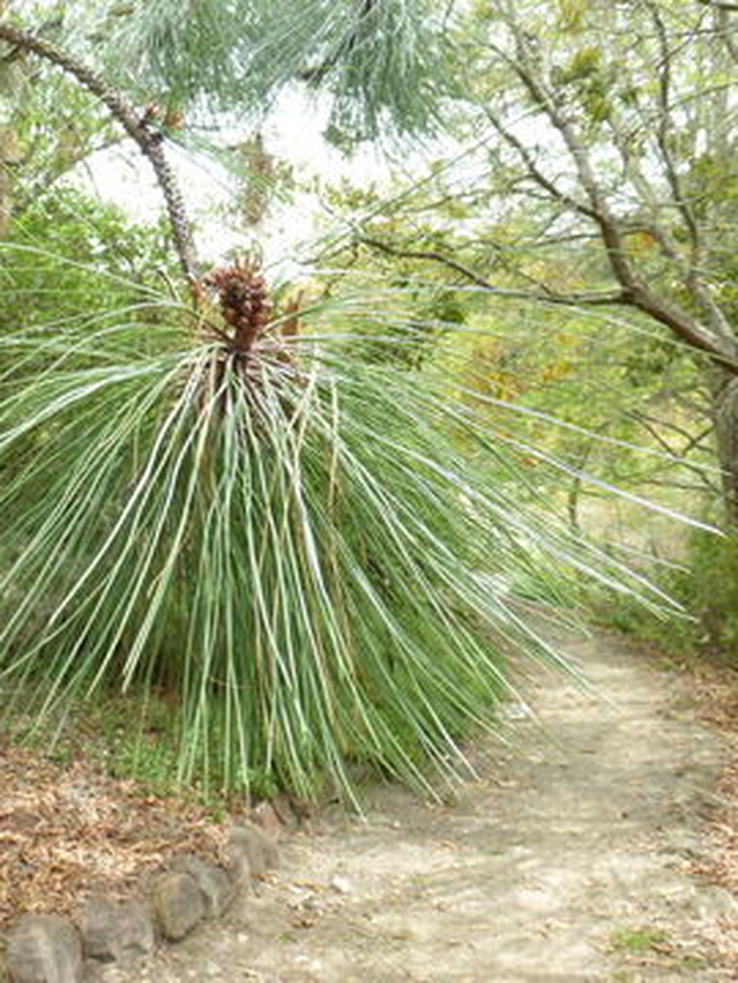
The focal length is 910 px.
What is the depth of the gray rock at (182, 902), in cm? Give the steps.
Edges: (176, 871), (176, 942)
Actual size ≈ 20.2 cm
Apparent size = 942 − 871 = 71 px
Distance = focal length × actual size / apparent size = 910 × 20.2 / 71 = 258.9 cm
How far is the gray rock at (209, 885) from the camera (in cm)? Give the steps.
Edges: (184, 856), (227, 914)
Actual size ≈ 22.0 cm
Apparent size = √((227 − 184)² + (914 − 856)²) = 72 px
Distance = focal length × actual size / apparent size = 910 × 22.0 / 72 = 278.1 cm
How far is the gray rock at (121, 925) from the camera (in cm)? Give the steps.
Edges: (77, 927), (155, 927)
Actual size ≈ 20.7 cm
Apparent size = 155 − 77 = 78 px
Distance = focal length × actual size / apparent size = 910 × 20.7 / 78 = 241.5 cm
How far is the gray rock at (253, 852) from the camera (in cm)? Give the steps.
Edges: (222, 852), (279, 852)
Actual size ≈ 18.8 cm
Apparent size = 279 − 222 = 57 px
Distance = focal length × actual size / apparent size = 910 × 18.8 / 57 = 300.1 cm
